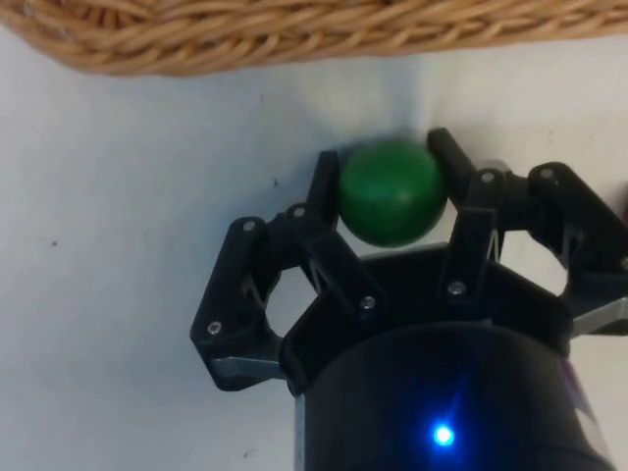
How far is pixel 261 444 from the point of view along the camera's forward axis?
0.430m

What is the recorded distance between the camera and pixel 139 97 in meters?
0.241

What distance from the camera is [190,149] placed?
10.16 inches

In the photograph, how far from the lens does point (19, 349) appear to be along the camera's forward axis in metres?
0.350

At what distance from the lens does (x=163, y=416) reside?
40.2 cm

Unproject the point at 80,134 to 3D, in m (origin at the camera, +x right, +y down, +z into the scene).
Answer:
(-0.099, -0.047, 0.253)

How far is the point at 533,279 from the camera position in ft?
1.042

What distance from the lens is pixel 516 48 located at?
0.229m

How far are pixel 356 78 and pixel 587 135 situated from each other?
0.104 metres

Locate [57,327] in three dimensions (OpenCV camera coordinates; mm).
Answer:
(-145, 45, 337)

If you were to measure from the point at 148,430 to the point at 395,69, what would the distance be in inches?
11.95

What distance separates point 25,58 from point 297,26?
0.427 ft

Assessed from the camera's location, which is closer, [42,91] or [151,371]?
[42,91]

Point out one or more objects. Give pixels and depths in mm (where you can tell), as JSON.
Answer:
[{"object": "basket wall", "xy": [244, 40], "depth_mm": 157}, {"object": "green ball", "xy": [389, 192]}]

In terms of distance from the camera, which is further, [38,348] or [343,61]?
[38,348]

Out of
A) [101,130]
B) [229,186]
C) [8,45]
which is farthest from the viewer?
[229,186]

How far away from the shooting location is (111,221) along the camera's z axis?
0.935ft

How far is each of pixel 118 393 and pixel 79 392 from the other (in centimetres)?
2.4
